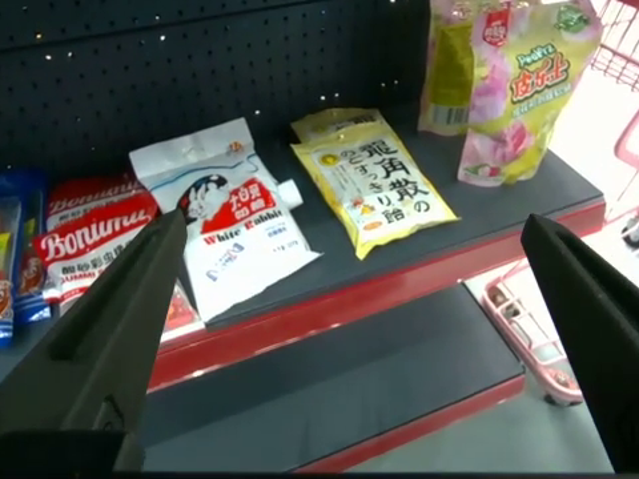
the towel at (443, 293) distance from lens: No towel visible
candy bags pixel: (232, 218)
distance camera to the spot at pixel (316, 156): 546 mm
